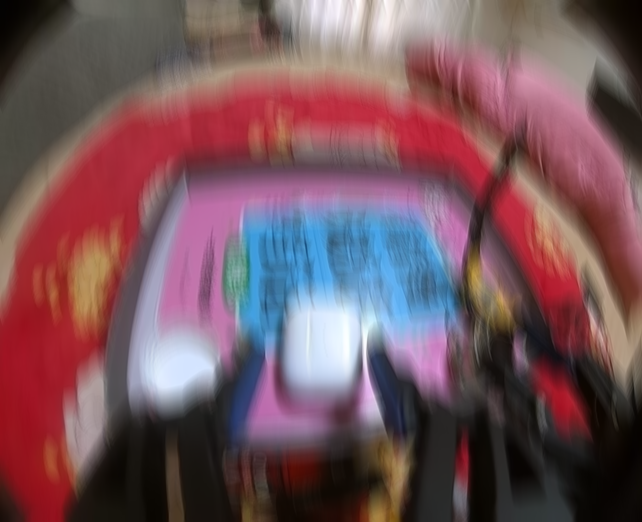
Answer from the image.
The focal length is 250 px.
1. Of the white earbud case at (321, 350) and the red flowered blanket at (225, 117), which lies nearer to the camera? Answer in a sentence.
The white earbud case is nearer.
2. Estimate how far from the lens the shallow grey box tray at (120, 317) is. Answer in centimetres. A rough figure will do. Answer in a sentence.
The depth is 11 cm.
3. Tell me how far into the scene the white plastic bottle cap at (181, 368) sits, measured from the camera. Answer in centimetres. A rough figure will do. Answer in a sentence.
That's 12 cm.
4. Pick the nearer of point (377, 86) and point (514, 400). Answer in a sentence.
That's point (514, 400).
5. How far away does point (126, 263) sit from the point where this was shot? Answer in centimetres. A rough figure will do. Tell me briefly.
Roughly 16 cm from the viewpoint.
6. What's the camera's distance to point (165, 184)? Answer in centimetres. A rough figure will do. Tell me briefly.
21 cm.
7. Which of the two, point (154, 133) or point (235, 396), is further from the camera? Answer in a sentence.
Point (154, 133) is deeper.
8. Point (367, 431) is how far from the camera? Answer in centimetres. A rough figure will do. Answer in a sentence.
The camera is 10 cm from point (367, 431).
